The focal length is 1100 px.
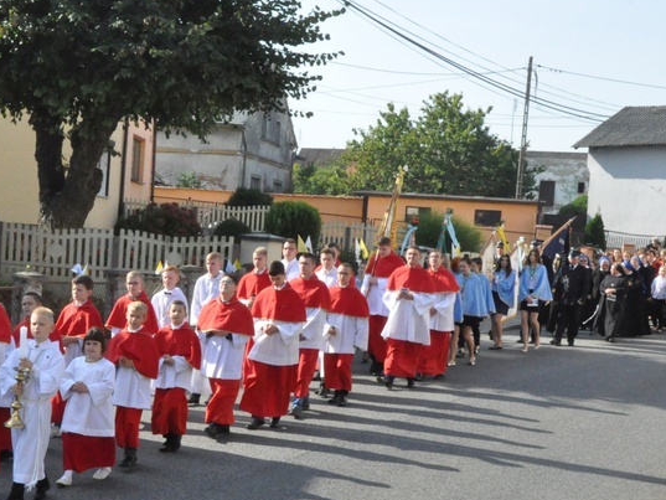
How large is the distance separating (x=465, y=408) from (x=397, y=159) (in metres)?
53.7

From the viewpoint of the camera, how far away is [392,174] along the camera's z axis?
66.2 m

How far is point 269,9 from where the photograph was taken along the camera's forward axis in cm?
1890

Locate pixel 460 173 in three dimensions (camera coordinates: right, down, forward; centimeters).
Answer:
(755, -455, 6568)

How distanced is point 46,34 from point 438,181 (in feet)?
161

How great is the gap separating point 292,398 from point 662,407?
15.8ft

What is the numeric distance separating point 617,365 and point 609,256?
7217 millimetres

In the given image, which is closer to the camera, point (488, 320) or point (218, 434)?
point (218, 434)

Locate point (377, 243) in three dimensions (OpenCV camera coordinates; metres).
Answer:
(0.64, -0.09, 15.82)

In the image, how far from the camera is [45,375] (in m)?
8.02

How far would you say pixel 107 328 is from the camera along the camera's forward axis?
36.0ft

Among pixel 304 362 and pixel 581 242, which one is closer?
pixel 304 362

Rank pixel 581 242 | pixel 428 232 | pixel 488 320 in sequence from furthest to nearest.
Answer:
1. pixel 581 242
2. pixel 428 232
3. pixel 488 320

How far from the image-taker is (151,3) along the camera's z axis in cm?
1731

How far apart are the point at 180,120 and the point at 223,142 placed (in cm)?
2943

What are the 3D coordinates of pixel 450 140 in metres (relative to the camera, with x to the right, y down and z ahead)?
(6.98, -6.47, 65.87)

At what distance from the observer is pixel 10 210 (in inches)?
1037

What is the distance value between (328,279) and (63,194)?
769 cm

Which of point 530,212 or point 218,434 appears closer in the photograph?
point 218,434

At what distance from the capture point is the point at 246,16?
18.6 meters

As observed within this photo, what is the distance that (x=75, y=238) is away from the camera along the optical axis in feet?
63.3

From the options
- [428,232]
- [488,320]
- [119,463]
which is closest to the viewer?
[119,463]

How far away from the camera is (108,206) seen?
29831 millimetres
